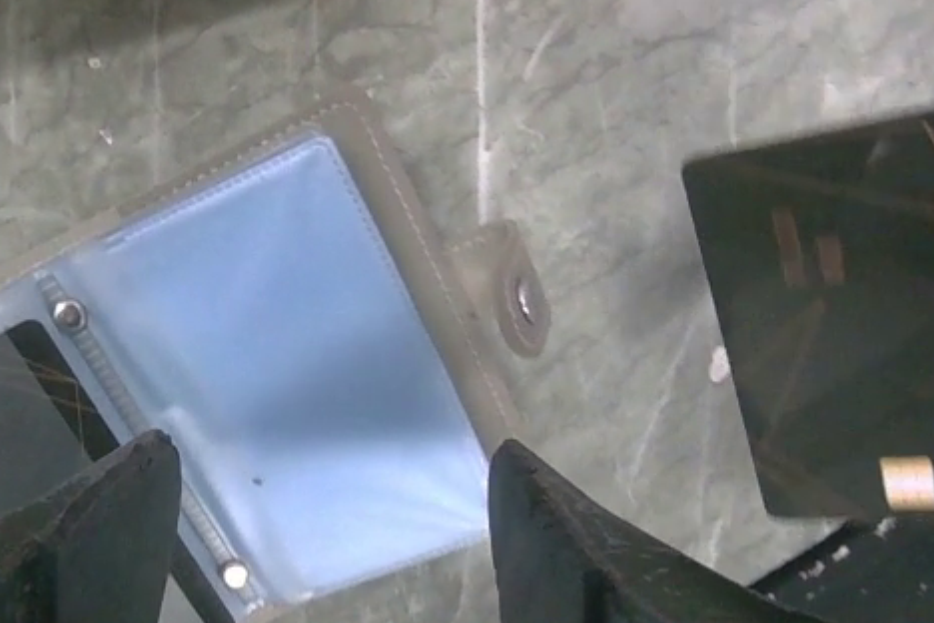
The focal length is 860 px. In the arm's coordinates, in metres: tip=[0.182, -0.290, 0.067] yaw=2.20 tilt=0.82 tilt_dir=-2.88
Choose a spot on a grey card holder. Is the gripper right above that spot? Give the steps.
Grey card holder: at (254, 316)
Where the gripper would land: (270, 404)
Error right in the picture ≈ -0.004 m
Error up in the picture ≈ 0.019 m
Picture right, in the arm's axes = (cos(yaw), sin(yaw)) = (cos(2.20), sin(2.20)) = (-0.589, 0.808)
Picture up, in the arm's axes = (-sin(yaw), cos(yaw)) = (-0.808, -0.589)
Move = error right * picture right + error up * picture up = -0.004 * (-0.589, 0.808) + 0.019 * (-0.808, -0.589) = (-0.013, -0.014) m
New position = tip + move = (0.182, -0.290) + (-0.013, -0.014) = (0.169, -0.304) m
Distance to move = sqrt((-0.013)^2 + (-0.014)^2) = 0.019 m
Lined up (within 0.02 m)? 0.019 < 0.02, so yes
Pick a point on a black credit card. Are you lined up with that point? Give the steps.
Black credit card: at (901, 356)
Where the gripper would land: (270, 404)
Error right in the picture ≈ 0.090 m
Error up in the picture ≈ 0.017 m
Picture right, in the arm's axes = (cos(yaw), sin(yaw)) = (cos(2.20), sin(2.20)) = (-0.589, 0.808)
Picture up, in the arm's axes = (-sin(yaw), cos(yaw)) = (-0.808, -0.589)
Move = error right * picture right + error up * picture up = 0.090 * (-0.589, 0.808) + 0.017 * (-0.808, -0.589) = (-0.067, 0.063) m
New position = tip + move = (0.182, -0.290) + (-0.067, 0.063) = (0.115, -0.227) m
Distance to move = sqrt((-0.067)^2 + 0.063^2) = 0.092 m
Lined up (within 0.02 m)? 0.092 >= 0.02, so no
